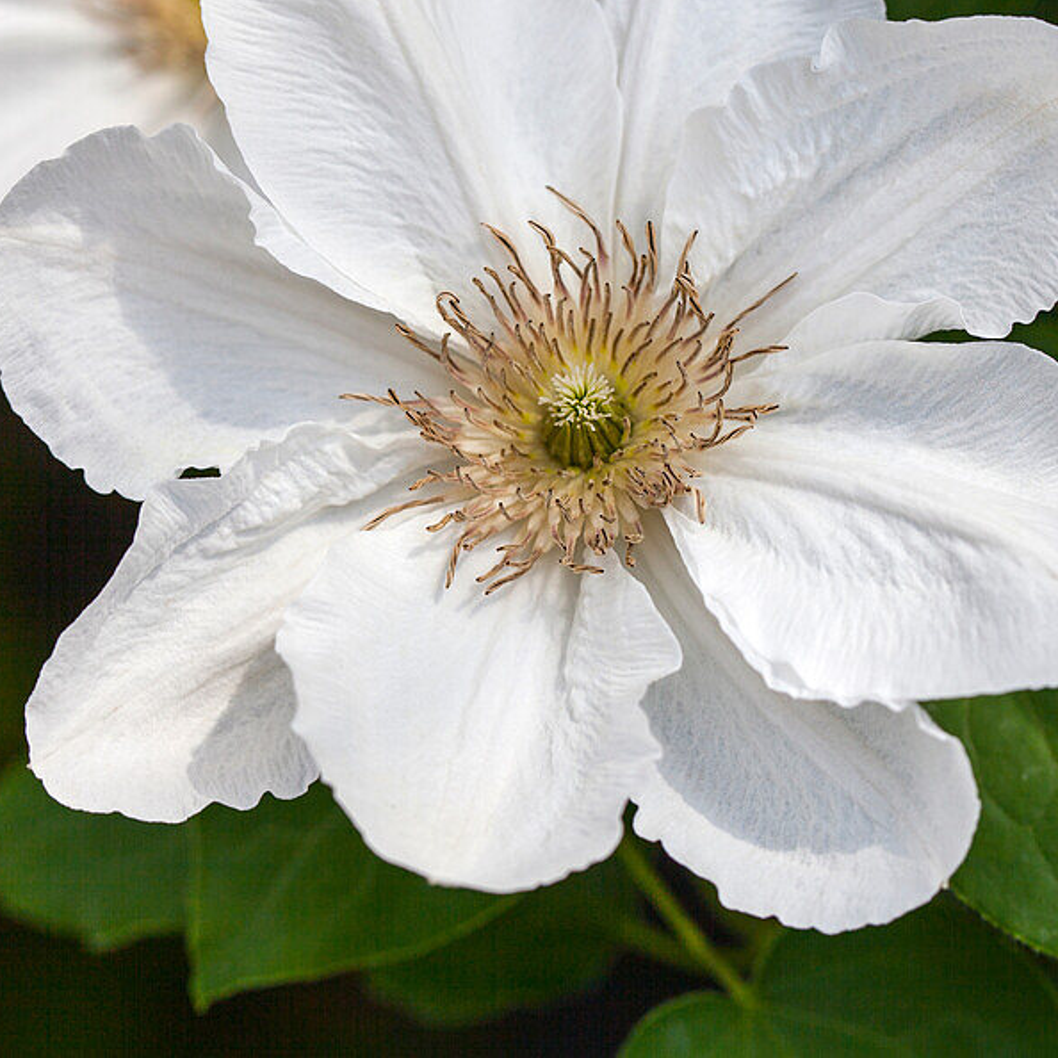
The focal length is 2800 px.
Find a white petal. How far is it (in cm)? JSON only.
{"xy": [399, 63], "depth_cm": 29.8}
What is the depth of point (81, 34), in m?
0.377
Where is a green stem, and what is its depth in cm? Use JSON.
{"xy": [683, 923], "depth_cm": 35.5}
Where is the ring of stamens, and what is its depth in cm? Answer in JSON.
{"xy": [572, 401], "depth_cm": 31.3}
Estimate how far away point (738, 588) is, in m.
0.287
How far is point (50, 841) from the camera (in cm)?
39.1
